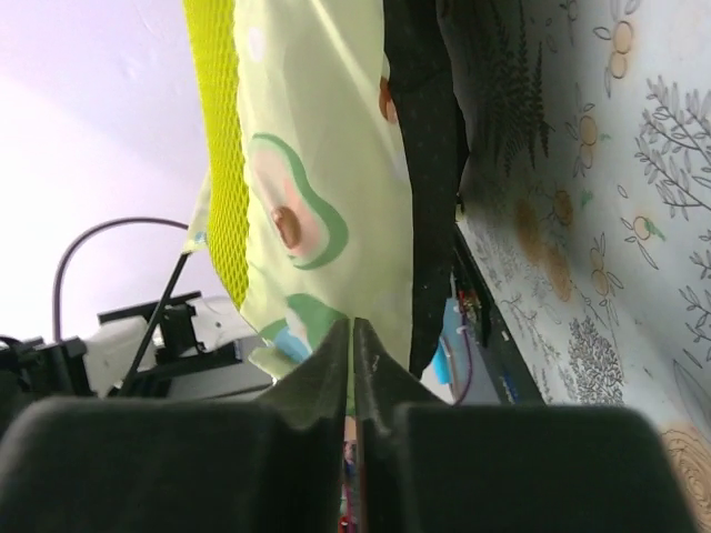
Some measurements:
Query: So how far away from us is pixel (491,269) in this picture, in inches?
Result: That's 14.2 in.
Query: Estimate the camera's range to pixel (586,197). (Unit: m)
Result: Estimated at 0.173 m.
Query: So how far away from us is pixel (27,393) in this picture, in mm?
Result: 282 mm.
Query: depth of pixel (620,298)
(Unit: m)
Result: Its depth is about 0.165 m.
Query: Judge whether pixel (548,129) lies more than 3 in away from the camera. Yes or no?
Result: yes
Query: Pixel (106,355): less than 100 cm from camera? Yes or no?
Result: yes
